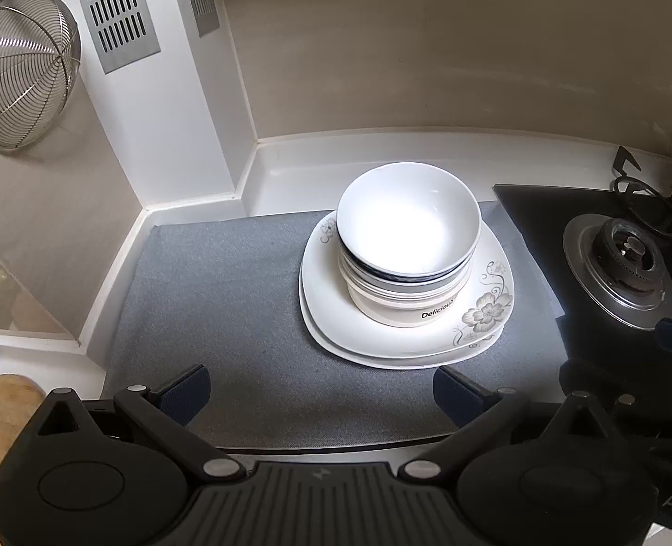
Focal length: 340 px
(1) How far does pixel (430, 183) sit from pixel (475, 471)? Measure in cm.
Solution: Approx. 27.2 cm
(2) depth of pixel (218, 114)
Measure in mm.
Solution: Approx. 394 mm
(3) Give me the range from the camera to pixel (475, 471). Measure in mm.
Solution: Approx. 55 mm
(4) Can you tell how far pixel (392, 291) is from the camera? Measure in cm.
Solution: Approx. 28.5 cm
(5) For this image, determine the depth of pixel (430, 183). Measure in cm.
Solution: Approx. 29.3 cm
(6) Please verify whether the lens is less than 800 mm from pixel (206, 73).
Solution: Yes
